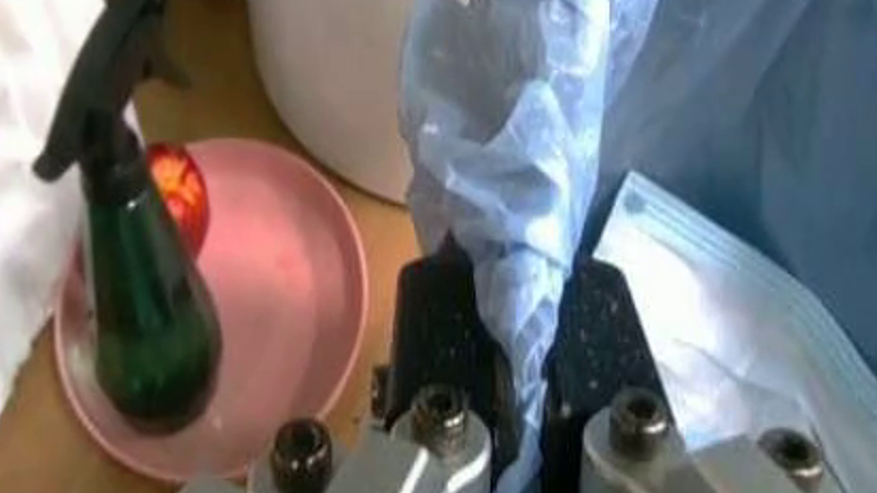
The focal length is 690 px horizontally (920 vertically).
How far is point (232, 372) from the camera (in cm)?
48.4
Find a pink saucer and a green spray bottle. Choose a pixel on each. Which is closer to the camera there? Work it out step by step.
Pink saucer: pixel (281, 260), depth ≈ 52.5 cm
Green spray bottle: pixel (158, 334), depth ≈ 40.4 cm
Compare the depths: 40.4 < 52.5
Closer to the camera: green spray bottle
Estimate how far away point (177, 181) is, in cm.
46.1
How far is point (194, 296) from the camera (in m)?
0.417
